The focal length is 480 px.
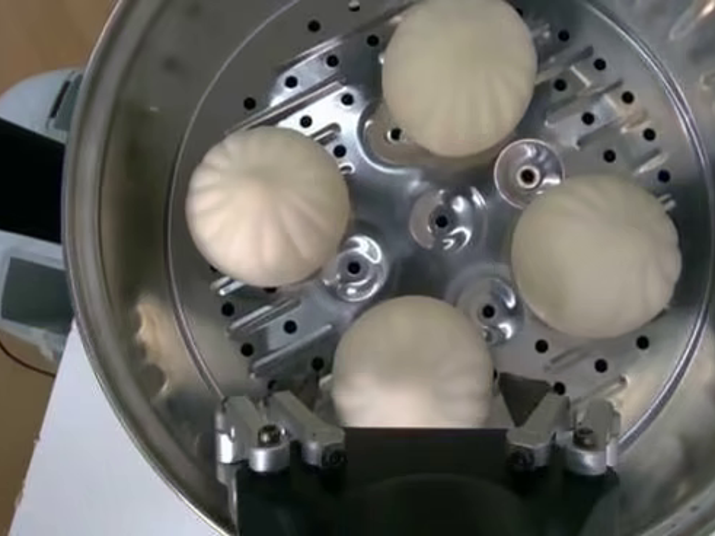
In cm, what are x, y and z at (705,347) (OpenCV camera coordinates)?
(15.8, 3.6, 20.5)

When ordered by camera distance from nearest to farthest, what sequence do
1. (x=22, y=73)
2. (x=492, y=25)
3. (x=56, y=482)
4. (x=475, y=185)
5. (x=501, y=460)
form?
(x=501, y=460) < (x=492, y=25) < (x=475, y=185) < (x=56, y=482) < (x=22, y=73)

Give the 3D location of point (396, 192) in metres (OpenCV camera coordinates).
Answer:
(0.021, -0.039, 0.247)

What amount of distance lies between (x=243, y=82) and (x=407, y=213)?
4.37 inches

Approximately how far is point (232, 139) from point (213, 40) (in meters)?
0.061

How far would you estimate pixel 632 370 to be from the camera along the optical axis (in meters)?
0.228

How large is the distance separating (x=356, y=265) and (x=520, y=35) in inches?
5.25

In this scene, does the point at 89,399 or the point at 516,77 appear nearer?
the point at 516,77

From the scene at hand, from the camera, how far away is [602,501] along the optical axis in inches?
5.13

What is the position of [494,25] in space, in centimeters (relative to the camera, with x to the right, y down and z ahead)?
(6.1, -10.8, 20.8)

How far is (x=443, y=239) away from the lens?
0.243 m

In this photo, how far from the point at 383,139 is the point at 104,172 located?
130mm

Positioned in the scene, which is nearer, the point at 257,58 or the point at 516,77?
the point at 516,77

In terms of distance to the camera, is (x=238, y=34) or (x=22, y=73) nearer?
(x=238, y=34)

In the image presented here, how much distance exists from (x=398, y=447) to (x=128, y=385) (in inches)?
4.00

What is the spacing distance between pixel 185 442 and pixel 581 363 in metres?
0.186

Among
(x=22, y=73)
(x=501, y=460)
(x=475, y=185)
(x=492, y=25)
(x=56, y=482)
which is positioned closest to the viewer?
(x=501, y=460)

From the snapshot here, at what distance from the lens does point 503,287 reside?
23.8 centimetres

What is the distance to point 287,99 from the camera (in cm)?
25.5

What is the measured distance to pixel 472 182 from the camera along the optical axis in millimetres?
243

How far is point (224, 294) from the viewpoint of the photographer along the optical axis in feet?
0.819

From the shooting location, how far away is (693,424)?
17.8 cm

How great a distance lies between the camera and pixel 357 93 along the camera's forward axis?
0.252 meters
